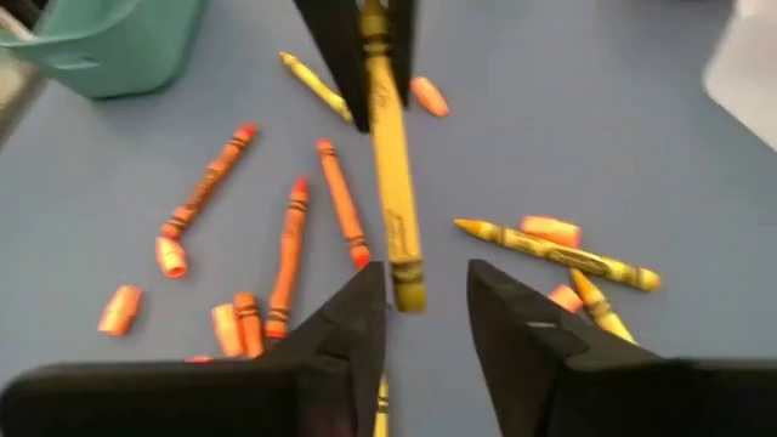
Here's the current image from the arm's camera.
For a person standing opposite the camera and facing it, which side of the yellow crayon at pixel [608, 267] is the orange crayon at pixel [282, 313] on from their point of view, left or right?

Right.

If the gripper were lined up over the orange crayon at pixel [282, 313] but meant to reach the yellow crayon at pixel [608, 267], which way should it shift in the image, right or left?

Right.

